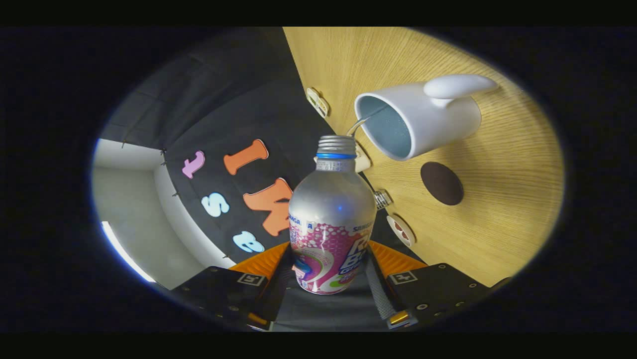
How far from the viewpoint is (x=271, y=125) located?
0.733 metres

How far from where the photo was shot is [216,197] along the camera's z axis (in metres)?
0.821

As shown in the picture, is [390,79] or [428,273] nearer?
[428,273]

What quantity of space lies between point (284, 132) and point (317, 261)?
762 millimetres

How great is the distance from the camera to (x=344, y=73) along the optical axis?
237 mm

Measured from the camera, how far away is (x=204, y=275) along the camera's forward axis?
64 mm

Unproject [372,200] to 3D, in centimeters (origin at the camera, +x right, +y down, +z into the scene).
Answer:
(3.5, 1.1, 10.8)

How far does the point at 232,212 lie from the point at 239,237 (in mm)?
203

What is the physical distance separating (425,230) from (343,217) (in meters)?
0.381

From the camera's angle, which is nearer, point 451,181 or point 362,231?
point 362,231

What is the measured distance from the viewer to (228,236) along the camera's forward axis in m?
0.902

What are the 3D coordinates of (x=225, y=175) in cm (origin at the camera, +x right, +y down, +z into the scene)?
(-53.6, -7.0, 78.9)

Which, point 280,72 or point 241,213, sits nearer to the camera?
point 280,72

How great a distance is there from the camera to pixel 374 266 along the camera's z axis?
0.098 metres

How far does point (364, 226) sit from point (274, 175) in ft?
2.510

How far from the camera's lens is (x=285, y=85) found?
66.4 cm

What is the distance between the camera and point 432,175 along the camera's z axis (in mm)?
219

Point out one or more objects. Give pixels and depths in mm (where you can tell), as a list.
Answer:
- bottle [333,219]: 94 mm
- dark round coaster [442,182]: 201 mm
- white cup [423,121]: 87 mm
- thin stream [358,125]
